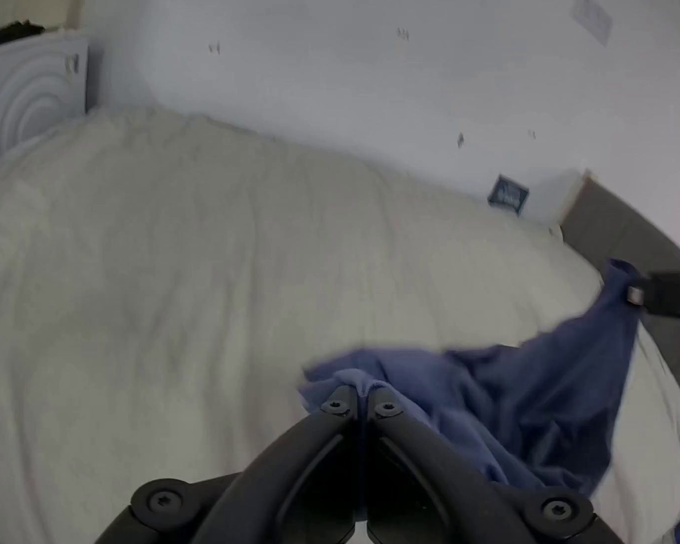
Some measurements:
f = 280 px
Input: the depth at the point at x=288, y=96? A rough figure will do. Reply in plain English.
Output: The camera depth at the point at x=288, y=96 is 875 millimetres.
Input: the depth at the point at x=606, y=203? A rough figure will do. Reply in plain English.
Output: The camera depth at the point at x=606, y=203 is 725 millimetres.
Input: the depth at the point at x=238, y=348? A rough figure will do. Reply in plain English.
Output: The camera depth at the point at x=238, y=348 is 273 millimetres.
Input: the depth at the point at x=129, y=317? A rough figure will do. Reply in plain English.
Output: The camera depth at the point at x=129, y=317 is 254 millimetres.
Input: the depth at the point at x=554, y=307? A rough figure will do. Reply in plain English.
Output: The camera depth at the point at x=554, y=307 is 496 millimetres.
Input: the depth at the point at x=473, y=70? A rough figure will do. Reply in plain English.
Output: The camera depth at the point at x=473, y=70 is 754 millimetres.
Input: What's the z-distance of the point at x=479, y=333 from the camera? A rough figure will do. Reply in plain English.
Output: In this image, the depth of the point at x=479, y=333 is roughly 384 millimetres.
